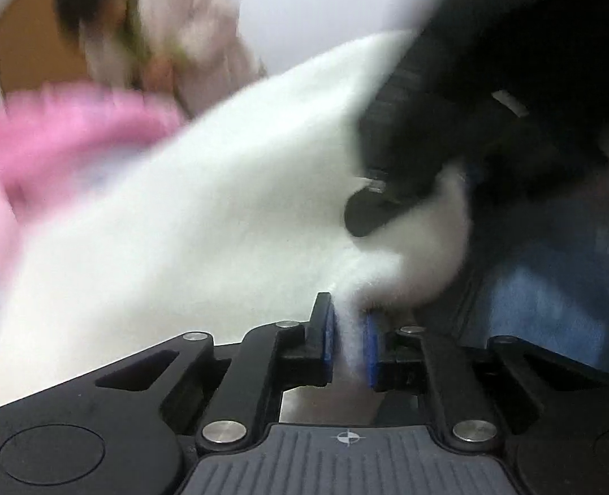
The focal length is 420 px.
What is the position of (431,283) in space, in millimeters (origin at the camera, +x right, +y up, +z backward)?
(46, -14, -153)

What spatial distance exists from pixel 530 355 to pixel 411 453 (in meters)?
0.044

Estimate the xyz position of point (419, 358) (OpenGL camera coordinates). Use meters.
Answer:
(0.027, -0.027, -0.097)

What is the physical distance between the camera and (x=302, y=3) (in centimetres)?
160.3

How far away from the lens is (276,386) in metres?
0.088

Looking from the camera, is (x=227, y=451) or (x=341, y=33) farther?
(x=341, y=33)

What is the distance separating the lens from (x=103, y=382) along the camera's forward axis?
80 millimetres

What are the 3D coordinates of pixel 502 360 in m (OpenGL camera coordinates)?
(0.042, -0.025, -0.083)

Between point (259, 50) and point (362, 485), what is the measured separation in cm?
191.7

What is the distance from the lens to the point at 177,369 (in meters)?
0.085

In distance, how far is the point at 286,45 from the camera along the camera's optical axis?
1698mm

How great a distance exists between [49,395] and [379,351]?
0.077 m

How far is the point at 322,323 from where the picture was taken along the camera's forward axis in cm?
11.9

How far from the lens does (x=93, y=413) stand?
67 mm

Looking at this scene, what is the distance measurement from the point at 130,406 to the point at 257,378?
0.085 feet

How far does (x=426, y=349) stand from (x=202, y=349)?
5.1 centimetres

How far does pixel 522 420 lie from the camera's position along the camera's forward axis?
6.9cm

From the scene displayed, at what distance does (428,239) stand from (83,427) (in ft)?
0.417

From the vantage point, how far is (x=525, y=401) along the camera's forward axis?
0.069m
